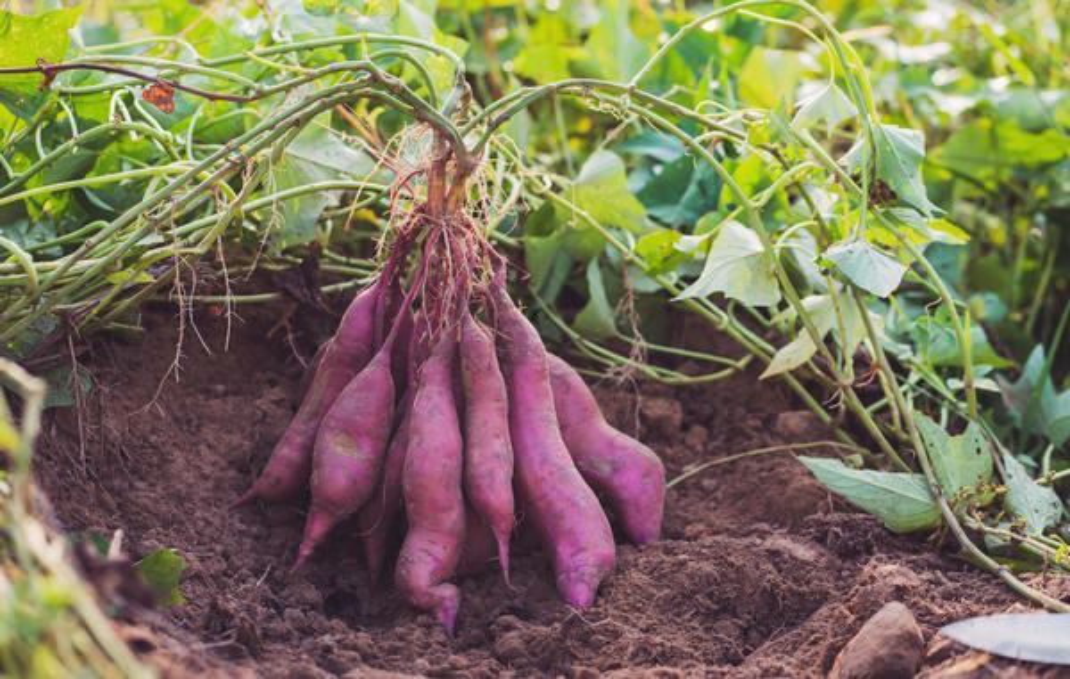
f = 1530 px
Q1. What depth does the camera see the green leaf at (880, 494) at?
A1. Depth: 88.8 centimeters.

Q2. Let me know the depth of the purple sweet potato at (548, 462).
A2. The depth is 86.0 centimeters.

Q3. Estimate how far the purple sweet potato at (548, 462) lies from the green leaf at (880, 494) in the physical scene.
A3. Roughly 19.6 centimeters in a straight line.

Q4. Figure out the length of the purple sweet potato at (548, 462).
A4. Looks like 18.7 centimeters.

